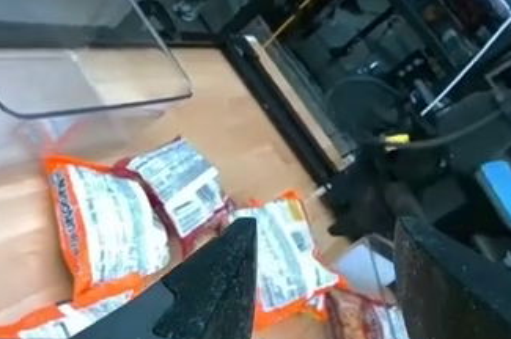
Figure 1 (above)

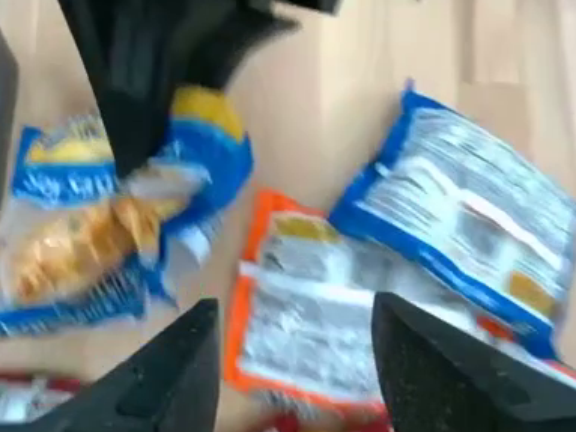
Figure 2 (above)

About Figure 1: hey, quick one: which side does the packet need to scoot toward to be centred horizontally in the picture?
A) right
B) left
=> A
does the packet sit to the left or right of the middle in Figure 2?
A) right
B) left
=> A
